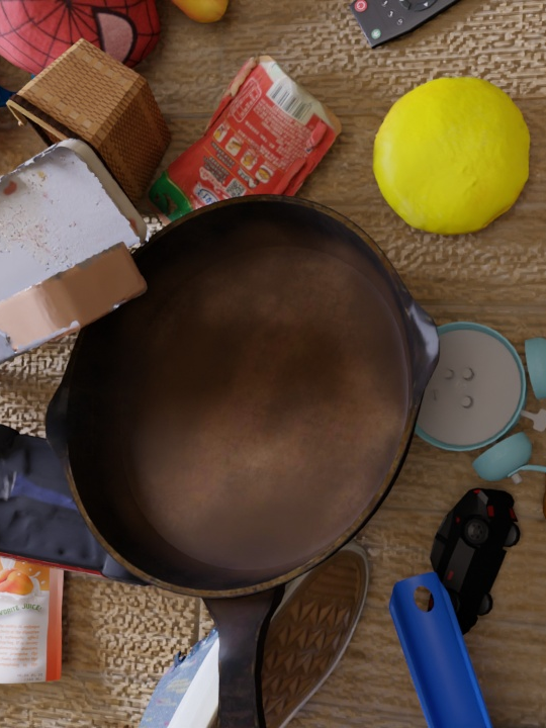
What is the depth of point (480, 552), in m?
0.523
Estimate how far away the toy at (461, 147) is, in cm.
55.0
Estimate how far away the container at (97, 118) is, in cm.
57.8
